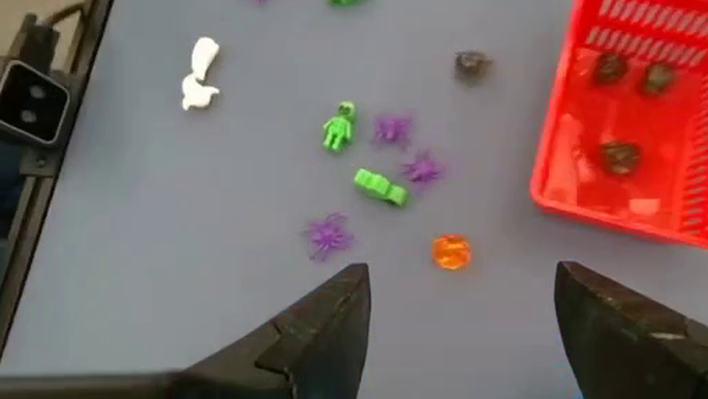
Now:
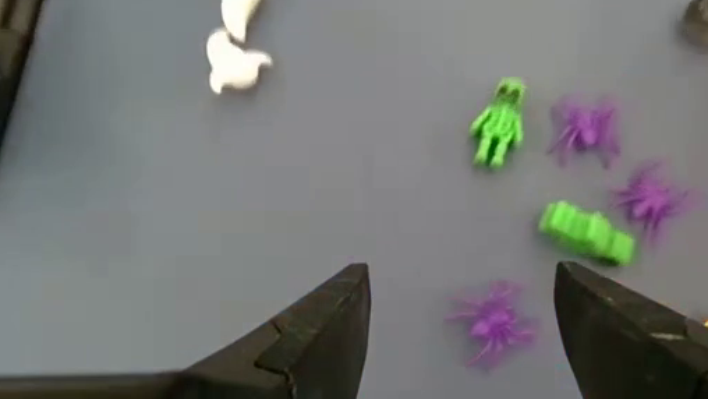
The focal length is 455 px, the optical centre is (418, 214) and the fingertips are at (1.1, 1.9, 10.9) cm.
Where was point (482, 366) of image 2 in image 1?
[320, 257]
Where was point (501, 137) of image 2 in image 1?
[337, 134]
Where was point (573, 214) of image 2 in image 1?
[368, 175]
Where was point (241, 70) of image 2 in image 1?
[201, 97]
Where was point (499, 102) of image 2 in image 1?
[339, 115]
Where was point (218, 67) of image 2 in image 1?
[188, 95]
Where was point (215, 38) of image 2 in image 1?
[187, 78]
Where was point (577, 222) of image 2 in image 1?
[369, 178]
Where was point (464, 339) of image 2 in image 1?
[307, 242]
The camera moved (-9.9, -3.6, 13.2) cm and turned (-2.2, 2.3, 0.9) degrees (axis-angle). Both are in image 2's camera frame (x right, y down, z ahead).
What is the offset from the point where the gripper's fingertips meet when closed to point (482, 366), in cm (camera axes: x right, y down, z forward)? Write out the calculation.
Match in image 1: (320, 257)
Lens distortion: small
Without the rotation = (320, 257) rotated by (2.2, -2.3, -0.9) degrees = (302, 241)
Parallax in x = 302 − 482 = -180 px
Pixels from centre = 302 − 418 = -116 px
Depth = (focal length × move right − pixels from centre × move ahead) / parallax = (455 × (-9.9) − (-116) × 13.2) / (-180) = (-4504.5 − (-1531.2)) / (-180) = -2973.3 / (-180) = 16.5 cm
Right of the camera = (x − centre x) × depth / focal length = (482 − 418) × 16.5 / 455 = 2.3 cm
Down from the camera = (y − centre y) × depth / focal length = (366 − 214) × 16.5 / 455 = 5.5 cm
Offset = (right, down, depth) − fingertips = (2.3, 5.5, 16.5) − (1.1, 1.9, 10.9) = (1.2, 3.6, 5.6) cm
Between the fingers? no
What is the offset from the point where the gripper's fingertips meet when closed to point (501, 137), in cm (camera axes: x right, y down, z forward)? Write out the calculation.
Match in image 1: (337, 134)
Lens distortion: small
Without the rotation = (337, 134) rotated by (2.2, -2.3, -0.9) degrees = (316, 117)
Parallax in x = 316 − 501 = -185 px
Pixels from centre = 316 − 418 = -102 px
Depth = (focal length × move right − pixels from centre × move ahead) / parallax = (455 × (-9.9) − (-102) × 13.2) / (-185) = (-4504.5 − (-1346.4)) / (-185) = -3158.1 / (-185) = 17.1 cm
Right of the camera = (x − centre x) × depth / focal length = (501 − 418) × 17.1 / 455 = 3.1 cm
Down from the camera = (y − centre y) × depth / focal length = (137 − 214) × 17.1 / 455 = -2.9 cm
Offset = (right, down, depth) − fingertips = (3.1, -2.9, 17.1) − (1.1, 1.9, 10.9) = (2.0, -4.8, 6.2) cm
Between the fingers? no
